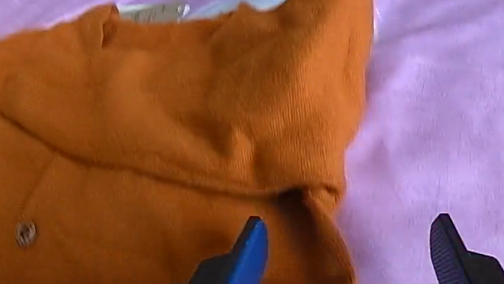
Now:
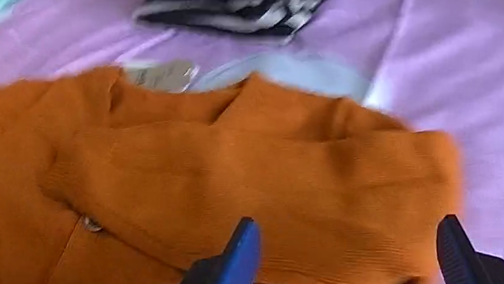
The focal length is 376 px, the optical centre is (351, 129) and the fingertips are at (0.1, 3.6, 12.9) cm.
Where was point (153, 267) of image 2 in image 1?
[138, 179]
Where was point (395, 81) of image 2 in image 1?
[384, 5]
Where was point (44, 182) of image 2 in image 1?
[38, 113]
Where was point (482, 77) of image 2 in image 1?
[473, 3]
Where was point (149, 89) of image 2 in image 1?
[141, 24]
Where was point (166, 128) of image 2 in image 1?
[156, 55]
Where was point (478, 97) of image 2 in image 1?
[468, 20]
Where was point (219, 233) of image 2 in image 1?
[204, 142]
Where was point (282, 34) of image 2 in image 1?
out of view
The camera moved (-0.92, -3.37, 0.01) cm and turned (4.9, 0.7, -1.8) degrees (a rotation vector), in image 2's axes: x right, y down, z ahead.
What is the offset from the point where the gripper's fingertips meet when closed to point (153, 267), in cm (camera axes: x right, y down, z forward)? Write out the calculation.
In image 1: (138, 179)
Lens distortion: too large to triangulate
Depth ≈ 14.5 cm
Right of the camera ≈ -9.0 cm
Down from the camera ≈ 6.3 cm
Offset = (right, down, depth) - fingertips = (-9.0, 6.3, 14.5) - (0.1, 3.6, 12.9) = (-9.1, 2.7, 1.6) cm
Between the fingers? no
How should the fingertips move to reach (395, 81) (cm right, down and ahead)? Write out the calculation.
In image 1: (384, 5)
Lens distortion: too large to triangulate
Depth ≈ 30.3 cm
Right of the camera = (x - centre x) · depth / focal length = (395 - 351) · 30.3 / 376 = 3.5 cm
Down from the camera = (y - centre y) · depth / focal length = (81 - 129) · 30.3 / 376 = -3.9 cm
Offset = (right, down, depth) - fingertips = (3.5, -3.9, 30.3) - (0.1, 3.6, 12.9) = (3.4, -7.5, 17.4) cm
Between the fingers? no
